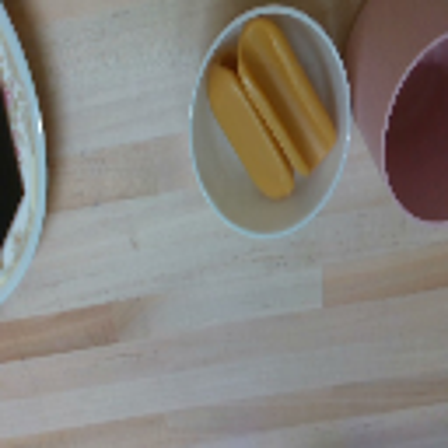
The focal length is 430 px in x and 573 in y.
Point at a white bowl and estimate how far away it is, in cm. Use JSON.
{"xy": [222, 180], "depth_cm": 31.1}
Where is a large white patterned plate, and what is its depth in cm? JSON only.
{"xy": [19, 253], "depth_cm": 33.3}
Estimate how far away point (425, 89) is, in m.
0.324
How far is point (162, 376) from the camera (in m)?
0.388
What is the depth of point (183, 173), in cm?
33.5
